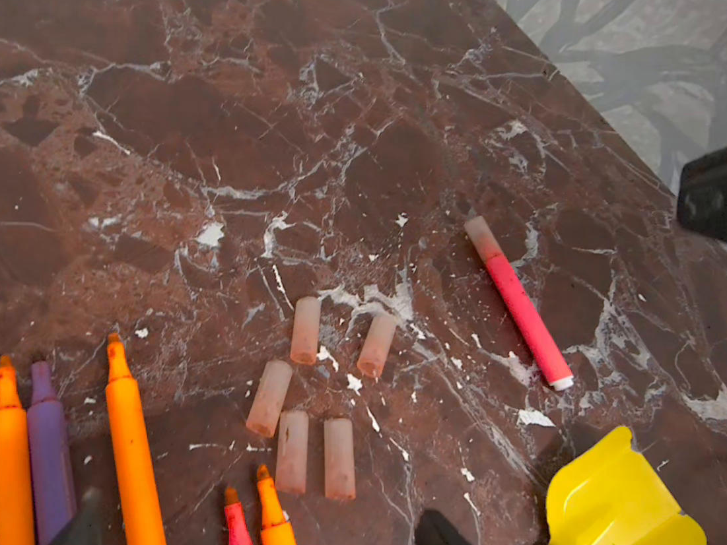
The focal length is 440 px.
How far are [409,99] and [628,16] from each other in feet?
1.272

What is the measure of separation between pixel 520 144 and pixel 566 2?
32.8 cm

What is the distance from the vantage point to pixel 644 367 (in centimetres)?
41.6

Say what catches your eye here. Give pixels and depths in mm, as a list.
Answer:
- purple pen [48,451]: 161 mm
- brown marble table [38,95]: 258 mm
- long orange marker pen [137,485]: 174 mm

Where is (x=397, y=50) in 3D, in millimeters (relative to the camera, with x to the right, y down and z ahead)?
(29, -222, 504)

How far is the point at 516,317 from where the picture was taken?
359 millimetres

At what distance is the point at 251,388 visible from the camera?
0.236 meters

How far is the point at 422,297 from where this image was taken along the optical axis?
0.337m

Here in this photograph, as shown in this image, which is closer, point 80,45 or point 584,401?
point 80,45

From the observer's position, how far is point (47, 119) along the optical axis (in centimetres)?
25.3

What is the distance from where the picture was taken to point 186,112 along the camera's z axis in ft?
1.032

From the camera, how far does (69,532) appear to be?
72 mm

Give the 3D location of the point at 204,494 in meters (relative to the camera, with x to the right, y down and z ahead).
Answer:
(-0.076, 0.100, 0.199)

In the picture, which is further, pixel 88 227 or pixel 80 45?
pixel 80 45

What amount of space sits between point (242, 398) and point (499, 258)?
231 mm

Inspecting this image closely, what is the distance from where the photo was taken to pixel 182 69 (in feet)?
1.099

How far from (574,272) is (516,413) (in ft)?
0.544

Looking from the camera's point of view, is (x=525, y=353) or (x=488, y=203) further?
(x=488, y=203)
